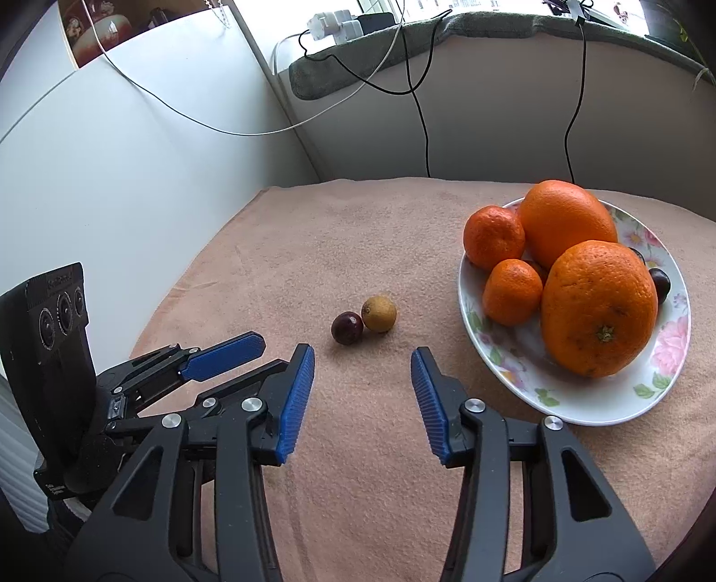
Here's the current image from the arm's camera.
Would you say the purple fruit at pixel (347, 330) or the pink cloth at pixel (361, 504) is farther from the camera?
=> The purple fruit is the farther one.
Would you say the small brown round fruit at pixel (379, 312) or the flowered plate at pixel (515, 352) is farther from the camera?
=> The small brown round fruit is the farther one.
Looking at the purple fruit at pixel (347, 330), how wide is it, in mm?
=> Something like 22 mm.
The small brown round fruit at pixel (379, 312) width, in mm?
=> It measures about 24 mm.
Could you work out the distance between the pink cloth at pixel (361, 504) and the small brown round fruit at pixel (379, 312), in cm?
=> approx 12.6 cm
